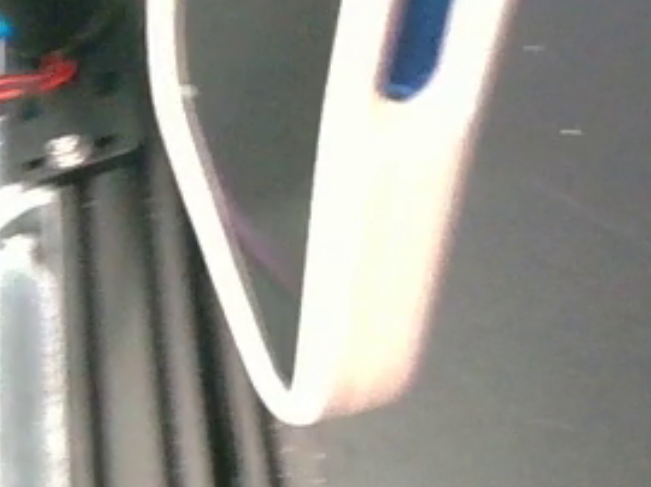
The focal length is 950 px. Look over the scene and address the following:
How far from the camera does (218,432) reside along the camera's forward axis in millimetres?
386

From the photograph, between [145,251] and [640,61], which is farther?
[145,251]

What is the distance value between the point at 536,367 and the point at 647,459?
0.179ft

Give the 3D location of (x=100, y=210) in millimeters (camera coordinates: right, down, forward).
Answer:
(-102, -15, 456)

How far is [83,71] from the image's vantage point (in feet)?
1.609

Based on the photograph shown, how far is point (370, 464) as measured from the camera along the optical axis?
360mm

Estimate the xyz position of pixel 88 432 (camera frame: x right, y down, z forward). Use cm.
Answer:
(-9.5, 7.7, 40.2)

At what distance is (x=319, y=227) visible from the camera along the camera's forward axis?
0.257 ft

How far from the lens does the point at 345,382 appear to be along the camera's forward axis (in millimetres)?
86

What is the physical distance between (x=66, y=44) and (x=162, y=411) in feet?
0.647

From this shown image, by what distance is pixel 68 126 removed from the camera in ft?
1.558

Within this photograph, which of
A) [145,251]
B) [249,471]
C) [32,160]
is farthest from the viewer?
[32,160]

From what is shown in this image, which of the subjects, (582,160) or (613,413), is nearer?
(613,413)

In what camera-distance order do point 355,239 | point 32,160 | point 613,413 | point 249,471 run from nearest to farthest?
point 355,239
point 613,413
point 249,471
point 32,160

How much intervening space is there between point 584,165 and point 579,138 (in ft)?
0.045

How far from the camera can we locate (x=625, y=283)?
0.363 m

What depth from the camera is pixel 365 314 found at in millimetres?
81

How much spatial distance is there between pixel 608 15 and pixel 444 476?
22.6 cm

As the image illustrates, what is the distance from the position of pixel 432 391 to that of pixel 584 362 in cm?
6.0

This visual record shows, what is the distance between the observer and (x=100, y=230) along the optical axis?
0.451m

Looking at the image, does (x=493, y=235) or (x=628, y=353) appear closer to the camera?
(x=628, y=353)

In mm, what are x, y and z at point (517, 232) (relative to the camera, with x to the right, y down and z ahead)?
(80, -5, 388)

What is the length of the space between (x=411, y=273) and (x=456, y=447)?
286 millimetres
